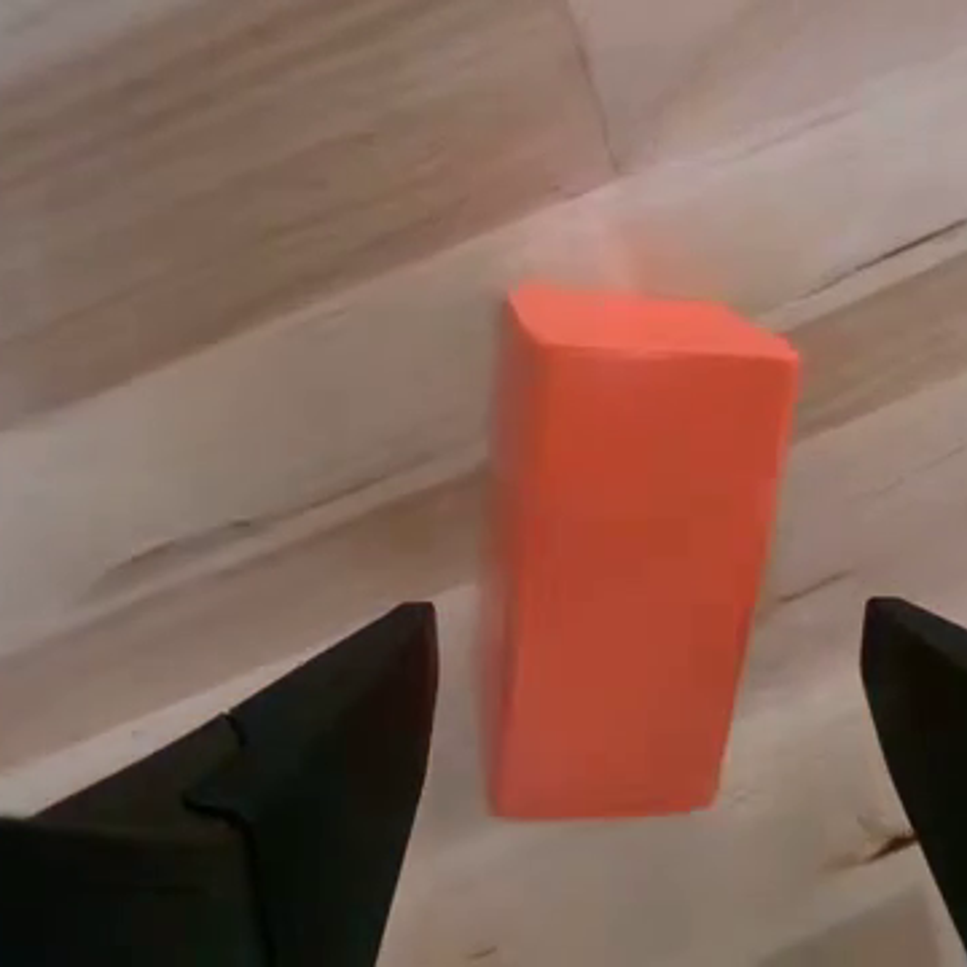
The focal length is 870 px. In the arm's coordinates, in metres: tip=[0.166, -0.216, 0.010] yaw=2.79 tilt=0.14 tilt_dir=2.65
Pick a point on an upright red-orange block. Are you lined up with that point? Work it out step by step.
Upright red-orange block: pixel (627, 549)
Where the gripper would land: (664, 632)
Error right in the picture ≈ -0.006 m
Error up in the picture ≈ 0.014 m
Picture right, in the arm's axes = (cos(yaw), sin(yaw)) = (cos(2.79), sin(2.79)) = (-0.939, 0.344)
Picture up, in the arm's axes = (-sin(yaw), cos(yaw)) = (-0.344, -0.939)
Move = error right · picture right + error up · picture up = -0.006 · (-0.939, 0.344) + 0.014 · (-0.344, -0.939) = (0.001, -0.015) m
Goal = tip + move = (0.166, -0.216) + (0.001, -0.015) = (0.167, -0.231) m
Length of the move = √(0.001² + (-0.015)²) = 0.015 m
Lined up (within 0.02 m)? 0.015 < 0.02, so yes
